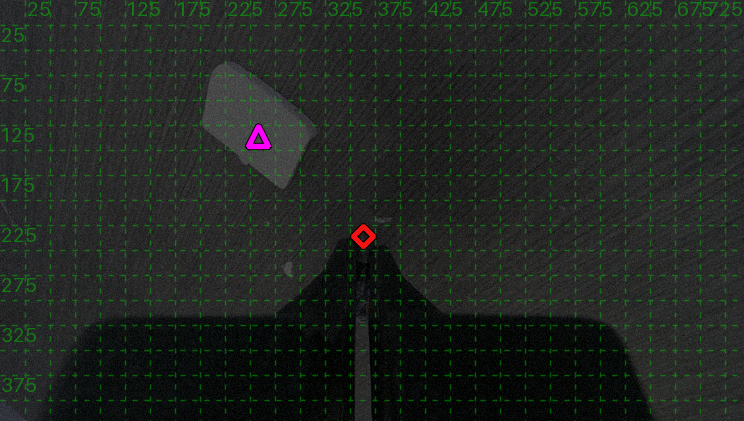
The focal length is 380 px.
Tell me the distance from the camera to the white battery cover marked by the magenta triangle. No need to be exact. Around 0.16 metres
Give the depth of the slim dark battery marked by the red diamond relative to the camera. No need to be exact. Around 0.14 metres
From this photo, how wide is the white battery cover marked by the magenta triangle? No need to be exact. Around 0.05 metres
